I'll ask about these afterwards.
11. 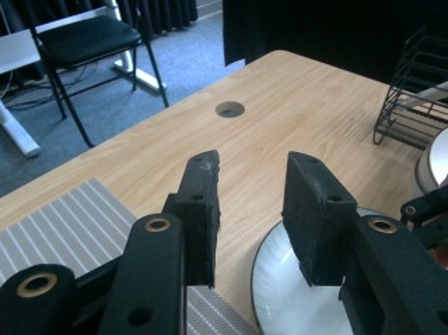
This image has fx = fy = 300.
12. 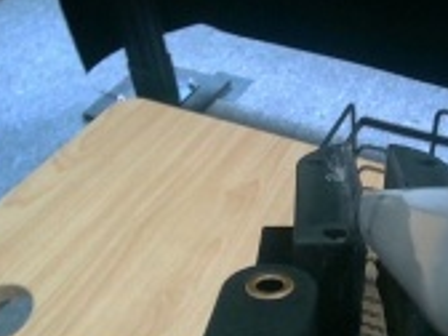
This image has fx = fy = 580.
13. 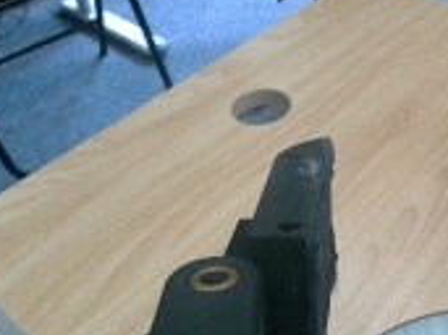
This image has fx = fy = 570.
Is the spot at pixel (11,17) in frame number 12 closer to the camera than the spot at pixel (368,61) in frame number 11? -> nope
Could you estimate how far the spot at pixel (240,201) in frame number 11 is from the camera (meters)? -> about 0.371 meters
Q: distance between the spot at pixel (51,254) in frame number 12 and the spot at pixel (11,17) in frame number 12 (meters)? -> about 1.900 meters
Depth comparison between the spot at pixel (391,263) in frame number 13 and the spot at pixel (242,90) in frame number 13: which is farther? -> the spot at pixel (242,90) in frame number 13
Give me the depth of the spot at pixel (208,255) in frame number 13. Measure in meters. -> about 0.380 meters
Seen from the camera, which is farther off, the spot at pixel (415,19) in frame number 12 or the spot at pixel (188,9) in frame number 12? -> the spot at pixel (188,9) in frame number 12
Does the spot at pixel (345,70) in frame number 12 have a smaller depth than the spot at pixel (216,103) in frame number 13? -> nope
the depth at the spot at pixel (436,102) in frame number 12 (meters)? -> about 1.516 meters
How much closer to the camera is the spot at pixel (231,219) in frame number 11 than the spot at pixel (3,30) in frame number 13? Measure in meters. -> 1.658 meters
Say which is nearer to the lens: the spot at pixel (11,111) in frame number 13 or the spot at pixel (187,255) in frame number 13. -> the spot at pixel (187,255) in frame number 13
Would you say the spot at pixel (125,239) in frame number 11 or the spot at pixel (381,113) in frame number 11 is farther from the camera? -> the spot at pixel (381,113) in frame number 11
